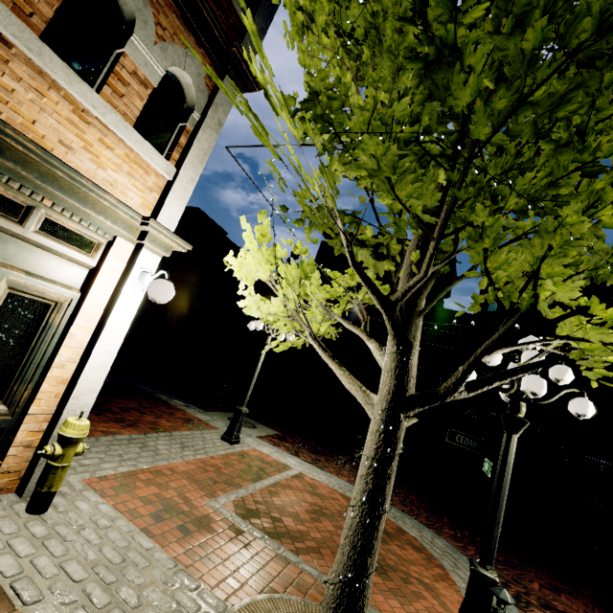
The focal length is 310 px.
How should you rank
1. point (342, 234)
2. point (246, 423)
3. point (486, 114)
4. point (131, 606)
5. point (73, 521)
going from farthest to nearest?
point (246, 423) > point (73, 521) > point (131, 606) > point (342, 234) > point (486, 114)

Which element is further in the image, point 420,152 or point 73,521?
point 73,521

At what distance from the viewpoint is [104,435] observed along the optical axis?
566 centimetres

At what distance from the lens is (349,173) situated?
3992mm

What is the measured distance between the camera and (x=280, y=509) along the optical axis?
5.19 m

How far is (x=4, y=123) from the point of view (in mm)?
2547

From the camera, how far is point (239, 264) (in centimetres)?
371

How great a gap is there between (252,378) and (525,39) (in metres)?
7.78

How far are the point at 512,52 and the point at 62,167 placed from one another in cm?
363

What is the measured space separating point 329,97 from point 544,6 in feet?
4.34

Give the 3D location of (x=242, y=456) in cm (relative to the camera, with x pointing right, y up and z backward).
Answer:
(-148, -348, -711)

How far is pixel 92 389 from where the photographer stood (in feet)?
12.2

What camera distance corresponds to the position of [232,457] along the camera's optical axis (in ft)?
22.3

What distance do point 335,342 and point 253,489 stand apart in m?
20.3

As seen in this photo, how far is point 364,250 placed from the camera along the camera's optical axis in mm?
2637

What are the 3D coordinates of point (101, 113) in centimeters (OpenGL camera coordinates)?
(-217, 204, -324)

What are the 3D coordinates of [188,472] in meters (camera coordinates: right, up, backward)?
(-2.07, -2.90, -5.35)

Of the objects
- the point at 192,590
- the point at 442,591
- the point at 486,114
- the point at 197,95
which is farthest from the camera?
the point at 442,591

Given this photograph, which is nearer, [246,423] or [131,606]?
[131,606]

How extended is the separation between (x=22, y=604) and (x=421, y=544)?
20.7ft

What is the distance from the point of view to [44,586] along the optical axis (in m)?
2.47

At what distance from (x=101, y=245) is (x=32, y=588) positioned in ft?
10.7

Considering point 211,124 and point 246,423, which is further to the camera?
point 246,423
